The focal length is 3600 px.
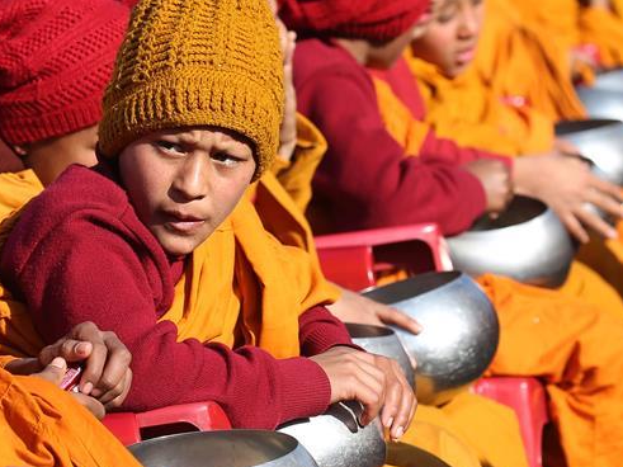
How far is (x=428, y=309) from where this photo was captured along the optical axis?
7.36m

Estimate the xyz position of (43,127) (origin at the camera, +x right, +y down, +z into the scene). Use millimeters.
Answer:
(-535, -212, 7186)

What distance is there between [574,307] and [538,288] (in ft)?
0.32

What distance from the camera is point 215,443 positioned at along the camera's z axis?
532cm

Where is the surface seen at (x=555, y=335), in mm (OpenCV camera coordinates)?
(585, 245, 8657)

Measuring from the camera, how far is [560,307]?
28.9 ft

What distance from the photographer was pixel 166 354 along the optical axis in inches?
227

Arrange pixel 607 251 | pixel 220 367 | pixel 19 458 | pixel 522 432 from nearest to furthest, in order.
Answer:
1. pixel 19 458
2. pixel 220 367
3. pixel 522 432
4. pixel 607 251

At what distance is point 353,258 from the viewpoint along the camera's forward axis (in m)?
8.29

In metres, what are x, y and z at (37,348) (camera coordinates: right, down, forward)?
(-0.46, 0.19, 5.97)

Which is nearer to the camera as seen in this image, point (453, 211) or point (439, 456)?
point (439, 456)

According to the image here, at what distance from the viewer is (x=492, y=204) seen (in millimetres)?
9079

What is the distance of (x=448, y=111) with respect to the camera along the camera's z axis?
11018mm

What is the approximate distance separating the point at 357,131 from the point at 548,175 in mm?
1016

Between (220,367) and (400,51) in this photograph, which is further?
(400,51)

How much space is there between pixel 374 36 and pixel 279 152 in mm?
1270

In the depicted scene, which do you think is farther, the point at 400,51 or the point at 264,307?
the point at 400,51

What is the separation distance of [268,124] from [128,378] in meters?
0.71

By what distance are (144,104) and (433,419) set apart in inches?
66.3

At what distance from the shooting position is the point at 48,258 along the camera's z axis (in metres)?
5.80

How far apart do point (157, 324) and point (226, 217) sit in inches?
22.5

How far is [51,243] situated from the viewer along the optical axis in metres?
5.81

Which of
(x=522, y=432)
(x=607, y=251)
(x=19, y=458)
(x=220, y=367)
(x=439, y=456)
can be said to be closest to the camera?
(x=19, y=458)
